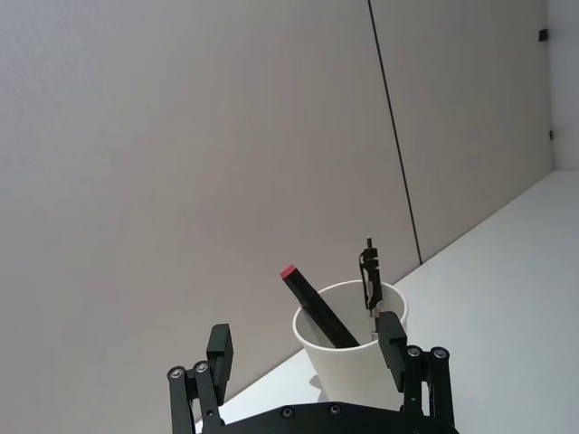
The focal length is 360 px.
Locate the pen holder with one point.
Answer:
(348, 347)

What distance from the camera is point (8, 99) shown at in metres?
0.265

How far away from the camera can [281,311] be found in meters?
0.416

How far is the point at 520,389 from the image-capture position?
1.000 feet

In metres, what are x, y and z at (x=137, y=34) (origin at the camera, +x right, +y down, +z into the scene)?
(-0.133, -0.152, 0.304)

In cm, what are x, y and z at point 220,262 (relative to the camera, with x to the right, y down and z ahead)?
(-7.4, 5.3, 37.0)

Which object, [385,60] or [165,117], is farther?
[385,60]

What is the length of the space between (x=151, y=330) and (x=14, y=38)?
26.5 cm

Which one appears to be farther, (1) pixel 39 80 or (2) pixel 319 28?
(2) pixel 319 28

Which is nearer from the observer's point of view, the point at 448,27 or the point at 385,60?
the point at 385,60

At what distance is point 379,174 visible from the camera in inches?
18.51

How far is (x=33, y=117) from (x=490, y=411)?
1.434 ft

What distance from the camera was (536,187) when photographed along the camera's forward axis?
657 millimetres

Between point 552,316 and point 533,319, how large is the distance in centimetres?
1.9

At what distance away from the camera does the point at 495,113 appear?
581mm

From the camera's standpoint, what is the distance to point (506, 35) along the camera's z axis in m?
0.567

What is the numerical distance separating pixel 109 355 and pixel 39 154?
0.609 ft

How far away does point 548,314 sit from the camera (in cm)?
37.4
